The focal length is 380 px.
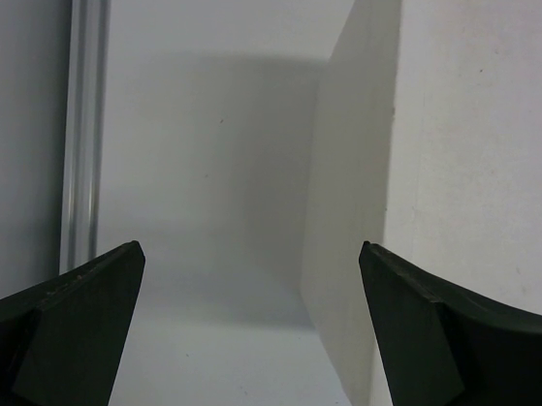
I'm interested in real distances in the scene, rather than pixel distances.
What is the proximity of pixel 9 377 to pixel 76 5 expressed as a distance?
1.789 feet

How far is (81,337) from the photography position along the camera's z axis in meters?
0.100

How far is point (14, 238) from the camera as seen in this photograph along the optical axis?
0.431 m

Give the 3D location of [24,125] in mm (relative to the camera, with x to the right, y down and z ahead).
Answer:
(-290, -91, 440)

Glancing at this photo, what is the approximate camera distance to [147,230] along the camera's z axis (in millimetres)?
436

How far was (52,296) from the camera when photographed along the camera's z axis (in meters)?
0.090

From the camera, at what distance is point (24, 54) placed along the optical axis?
1.430ft

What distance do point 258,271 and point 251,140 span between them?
0.496 ft

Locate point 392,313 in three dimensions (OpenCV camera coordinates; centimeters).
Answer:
(3.6, 3.3, 11.4)

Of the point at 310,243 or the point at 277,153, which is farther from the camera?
the point at 277,153

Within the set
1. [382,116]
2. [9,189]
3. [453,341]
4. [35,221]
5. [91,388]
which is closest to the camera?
[453,341]

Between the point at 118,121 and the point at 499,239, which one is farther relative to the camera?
the point at 118,121

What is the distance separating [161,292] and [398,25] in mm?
369

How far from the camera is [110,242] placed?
1.427 ft

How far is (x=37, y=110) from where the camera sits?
45.8 centimetres

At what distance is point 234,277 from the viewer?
43.5 cm

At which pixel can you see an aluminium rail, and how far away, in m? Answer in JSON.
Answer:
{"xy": [84, 116], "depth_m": 0.469}

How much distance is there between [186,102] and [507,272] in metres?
0.364
